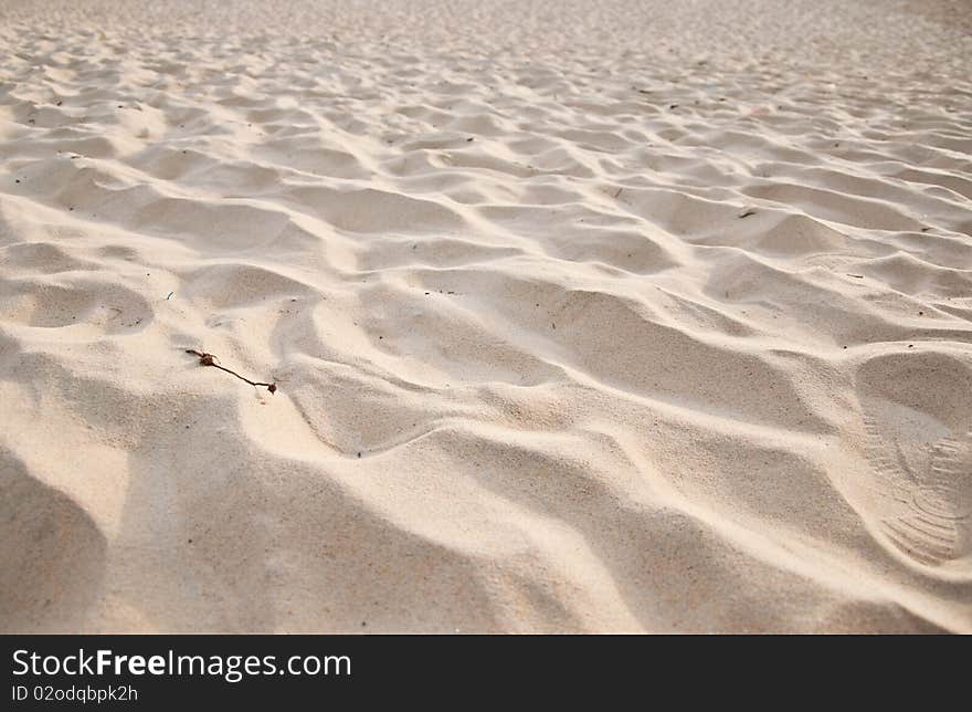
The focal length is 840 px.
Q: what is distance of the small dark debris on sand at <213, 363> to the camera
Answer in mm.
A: approx. 854mm
